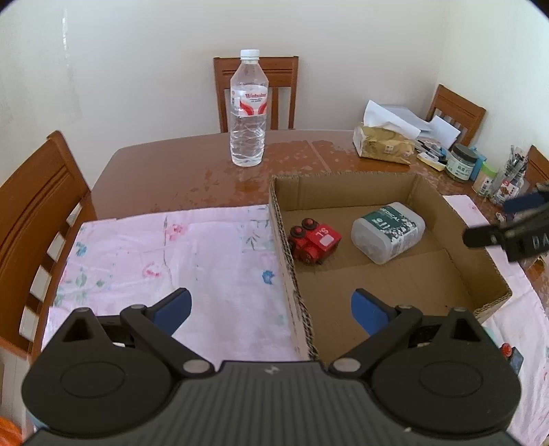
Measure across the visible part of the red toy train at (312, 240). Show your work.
Actual size ≈ 5.1 cm
Edges: (303, 261), (320, 223)
Apparent size = √((320 − 303)² + (261 − 223)²) = 42 px
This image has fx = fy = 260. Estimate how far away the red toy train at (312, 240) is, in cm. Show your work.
Distance from the camera = focal length × actual size ÷ apparent size = 260 × 5.1 ÷ 42 = 31.6 cm
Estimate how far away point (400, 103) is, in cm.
126.1
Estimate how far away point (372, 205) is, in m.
0.393
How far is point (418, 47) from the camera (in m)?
1.012
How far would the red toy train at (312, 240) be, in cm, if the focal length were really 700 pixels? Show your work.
Distance from the camera = focal length × actual size ÷ apparent size = 700 × 5.1 ÷ 42 = 85.0 cm
